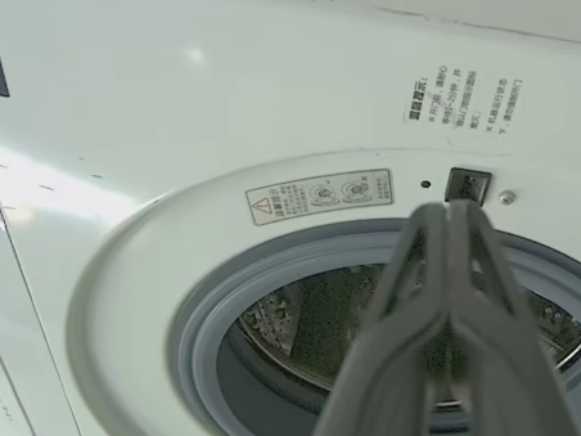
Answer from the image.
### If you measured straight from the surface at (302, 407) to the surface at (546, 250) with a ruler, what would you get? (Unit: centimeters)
32.5 cm

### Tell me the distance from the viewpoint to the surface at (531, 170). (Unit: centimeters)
30.8 cm

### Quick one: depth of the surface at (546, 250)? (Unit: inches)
13.6 in

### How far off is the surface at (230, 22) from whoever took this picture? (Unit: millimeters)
268 mm

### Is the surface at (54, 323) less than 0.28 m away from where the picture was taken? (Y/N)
N

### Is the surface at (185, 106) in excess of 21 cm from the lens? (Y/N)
Y

